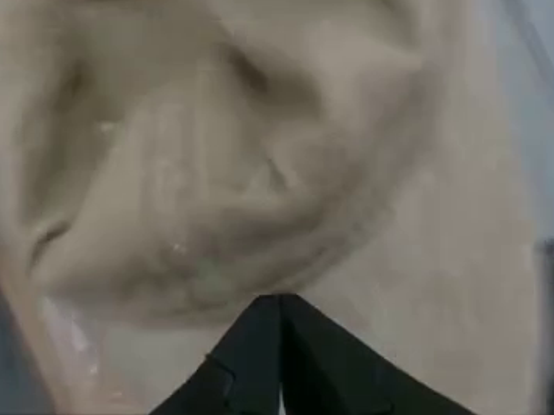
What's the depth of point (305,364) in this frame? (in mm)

78mm

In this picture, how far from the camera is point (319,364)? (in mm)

72mm

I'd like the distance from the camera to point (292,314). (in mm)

91mm

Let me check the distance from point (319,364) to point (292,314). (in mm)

20mm

